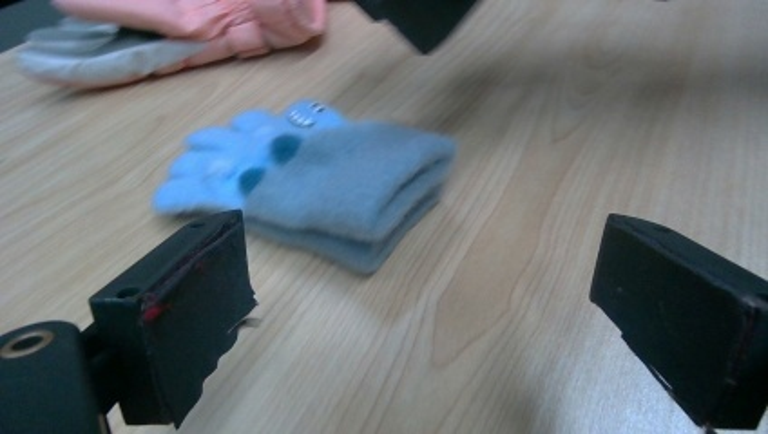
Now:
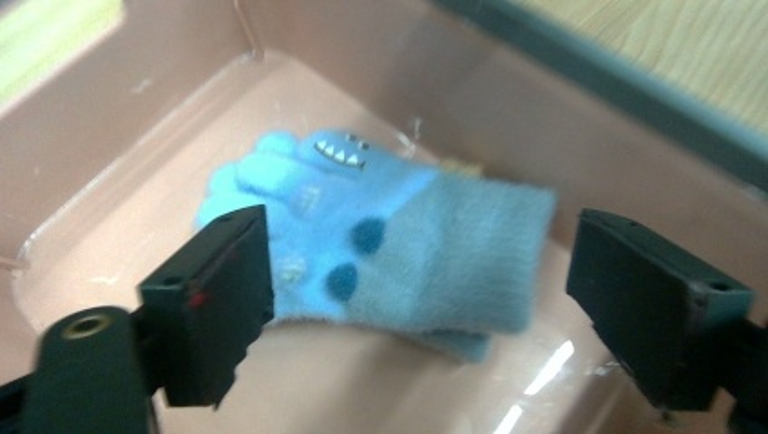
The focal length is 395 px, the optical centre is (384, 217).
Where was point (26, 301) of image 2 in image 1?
out of view
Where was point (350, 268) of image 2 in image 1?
moved
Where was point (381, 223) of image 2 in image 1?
moved
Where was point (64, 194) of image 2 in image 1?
out of view
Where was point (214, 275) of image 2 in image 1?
on the gripper
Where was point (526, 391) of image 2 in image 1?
out of view
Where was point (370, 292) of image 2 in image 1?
moved
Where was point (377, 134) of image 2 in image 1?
out of view
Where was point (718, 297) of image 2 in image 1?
on the gripper
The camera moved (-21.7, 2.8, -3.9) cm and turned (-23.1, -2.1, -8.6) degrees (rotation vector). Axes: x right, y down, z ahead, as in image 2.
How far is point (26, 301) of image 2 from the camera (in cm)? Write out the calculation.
In image 1: out of view, so can't triangulate
Estimated depth: about 17.1 cm
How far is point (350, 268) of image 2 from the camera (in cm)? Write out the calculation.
In image 1: it moved, so can't triangulate
Estimated depth: about 14.1 cm
